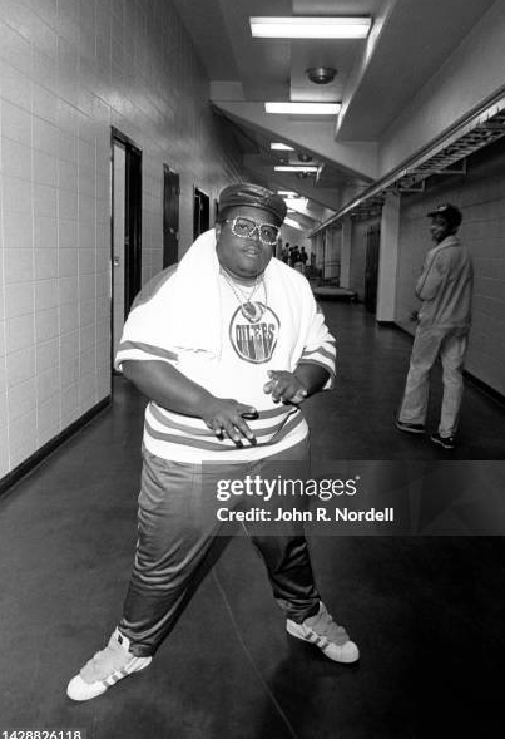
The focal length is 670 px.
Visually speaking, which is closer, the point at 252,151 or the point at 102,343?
the point at 102,343

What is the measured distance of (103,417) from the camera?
4912 millimetres

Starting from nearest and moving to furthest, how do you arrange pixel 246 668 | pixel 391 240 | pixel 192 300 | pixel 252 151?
1. pixel 192 300
2. pixel 246 668
3. pixel 391 240
4. pixel 252 151

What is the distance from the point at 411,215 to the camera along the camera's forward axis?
35.0ft

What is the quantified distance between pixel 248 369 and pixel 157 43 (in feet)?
20.1

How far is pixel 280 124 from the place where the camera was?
1136cm

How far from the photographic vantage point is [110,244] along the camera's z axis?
5222 millimetres

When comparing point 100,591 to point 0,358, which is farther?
point 0,358

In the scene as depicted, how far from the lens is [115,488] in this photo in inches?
137

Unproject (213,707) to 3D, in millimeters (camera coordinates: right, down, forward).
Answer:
(-107, 932, 1852)

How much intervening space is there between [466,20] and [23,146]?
416cm

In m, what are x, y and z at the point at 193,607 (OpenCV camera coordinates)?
(-0.21, 0.84, 2.37)

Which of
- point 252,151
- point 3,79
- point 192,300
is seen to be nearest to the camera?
point 192,300

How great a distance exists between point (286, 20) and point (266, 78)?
2743mm

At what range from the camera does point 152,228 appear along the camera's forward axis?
6953 millimetres

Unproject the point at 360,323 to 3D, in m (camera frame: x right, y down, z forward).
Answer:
(1.99, -0.86, 12.39)

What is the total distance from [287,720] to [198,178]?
9.19m

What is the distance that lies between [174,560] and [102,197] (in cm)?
373

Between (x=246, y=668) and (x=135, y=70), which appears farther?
(x=135, y=70)

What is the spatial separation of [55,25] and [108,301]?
201cm

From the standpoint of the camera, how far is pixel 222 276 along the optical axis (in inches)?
67.5

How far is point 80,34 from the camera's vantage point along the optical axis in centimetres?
430

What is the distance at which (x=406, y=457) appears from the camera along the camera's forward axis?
13.7ft
